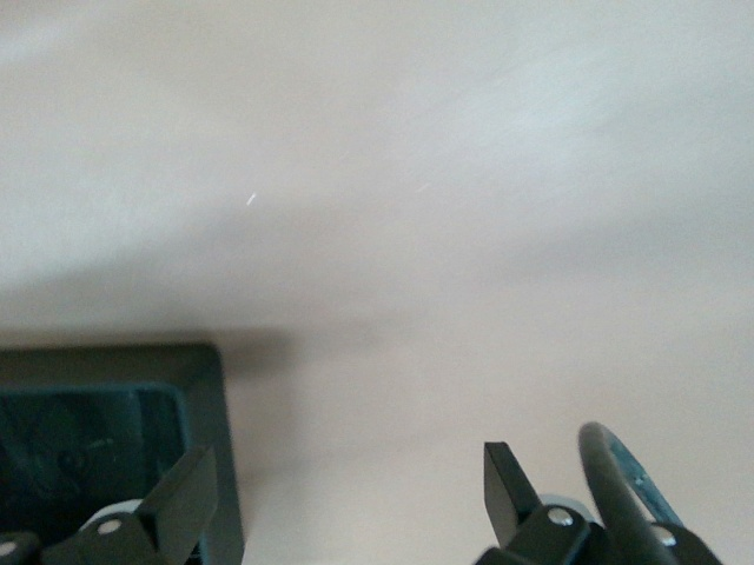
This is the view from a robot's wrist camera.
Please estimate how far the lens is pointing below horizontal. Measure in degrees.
77°
